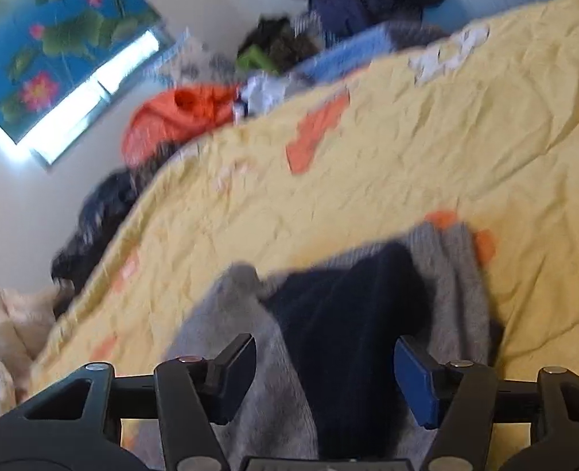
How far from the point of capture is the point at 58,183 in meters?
2.036

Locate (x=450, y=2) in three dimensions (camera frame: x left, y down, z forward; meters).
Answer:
(-0.575, -0.869, 1.332)

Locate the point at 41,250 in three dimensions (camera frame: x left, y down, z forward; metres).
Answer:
(1.301, 0.070, 1.969)

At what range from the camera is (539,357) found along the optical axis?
0.483 ft

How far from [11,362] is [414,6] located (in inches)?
64.33

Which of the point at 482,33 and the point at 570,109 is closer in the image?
the point at 570,109

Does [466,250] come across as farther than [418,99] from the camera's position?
No

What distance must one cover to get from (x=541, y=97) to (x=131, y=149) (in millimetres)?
1135

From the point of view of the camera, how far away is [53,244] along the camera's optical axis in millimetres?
2012

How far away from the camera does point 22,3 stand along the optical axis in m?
1.854

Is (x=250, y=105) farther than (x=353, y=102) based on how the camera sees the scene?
Yes

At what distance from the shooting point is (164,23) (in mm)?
2408

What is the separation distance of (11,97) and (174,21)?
114.1 centimetres

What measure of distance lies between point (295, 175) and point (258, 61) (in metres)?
2.068

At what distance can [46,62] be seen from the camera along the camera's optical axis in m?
1.972

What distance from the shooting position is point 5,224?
1854 millimetres

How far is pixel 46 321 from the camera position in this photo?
828 millimetres
